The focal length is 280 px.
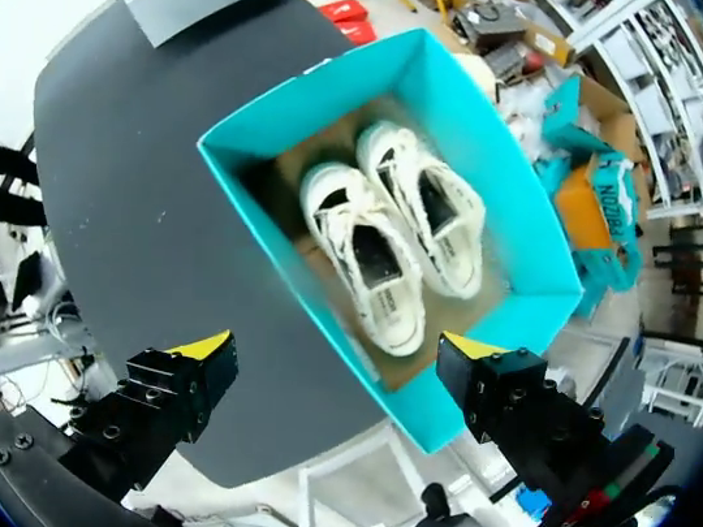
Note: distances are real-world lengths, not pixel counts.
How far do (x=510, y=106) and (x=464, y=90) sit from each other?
1.14 metres

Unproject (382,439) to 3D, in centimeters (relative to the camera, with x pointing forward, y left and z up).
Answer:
(124.9, -17.0, -94.1)

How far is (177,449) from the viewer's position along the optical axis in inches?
13.52

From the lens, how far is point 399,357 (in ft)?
1.27

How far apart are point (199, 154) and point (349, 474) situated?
4.972 ft

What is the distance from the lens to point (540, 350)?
266mm

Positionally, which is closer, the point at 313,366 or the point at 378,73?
the point at 378,73

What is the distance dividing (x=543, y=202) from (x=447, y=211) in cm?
12.5

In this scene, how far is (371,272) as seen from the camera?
0.986 feet

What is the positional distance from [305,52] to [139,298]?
480 millimetres

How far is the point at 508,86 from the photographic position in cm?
104.4

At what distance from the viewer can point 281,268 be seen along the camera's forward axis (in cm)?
21.9

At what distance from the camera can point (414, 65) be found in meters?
0.28

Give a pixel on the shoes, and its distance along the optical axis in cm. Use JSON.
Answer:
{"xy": [397, 233], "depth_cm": 29.0}

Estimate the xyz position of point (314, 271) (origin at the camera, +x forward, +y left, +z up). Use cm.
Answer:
(36.9, 5.0, -1.1)

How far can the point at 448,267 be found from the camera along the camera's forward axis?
1.208ft

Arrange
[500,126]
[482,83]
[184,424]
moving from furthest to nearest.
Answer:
[482,83]
[500,126]
[184,424]

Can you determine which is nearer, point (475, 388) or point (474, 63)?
point (475, 388)

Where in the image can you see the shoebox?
(249, 188)
